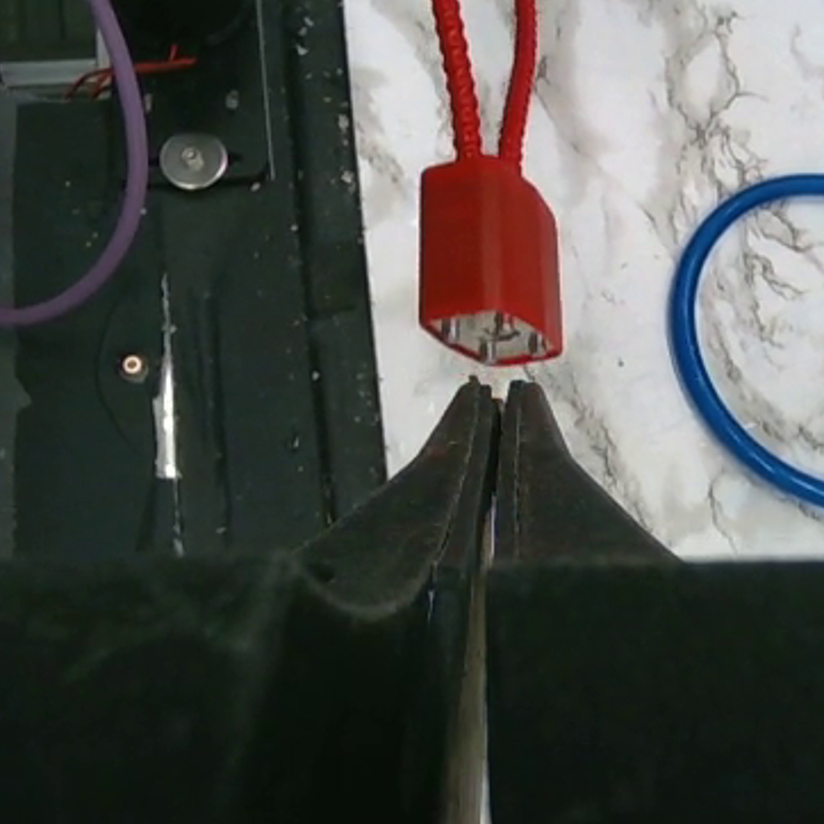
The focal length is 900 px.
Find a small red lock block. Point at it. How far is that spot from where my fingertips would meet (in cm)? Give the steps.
Where the fingertips would meet: at (504, 405), depth ≈ 14.9 cm
Small red lock block: at (485, 226), depth ≈ 15.1 cm
Forward = object depth - fingertip depth = 15.1 - 14.9 = 0.2 cm
Right of the fingertips ≈ -0.3 cm
Down from the fingertips ≈ -3.0 cm
Total distance = √(forward² + right² + down²) = √(0.2² + (-0.3)² + (-3.0)²) = 3.0 cm
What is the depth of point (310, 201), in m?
0.442
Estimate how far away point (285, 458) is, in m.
0.390
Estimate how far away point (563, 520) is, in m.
0.088
